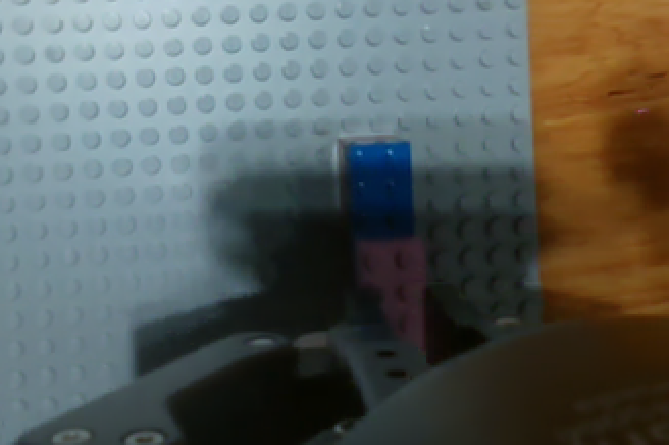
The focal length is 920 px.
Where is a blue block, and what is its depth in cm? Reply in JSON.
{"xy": [382, 209], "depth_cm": 22.5}
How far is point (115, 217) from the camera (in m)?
0.254
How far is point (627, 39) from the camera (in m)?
0.264
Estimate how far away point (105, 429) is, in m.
0.103
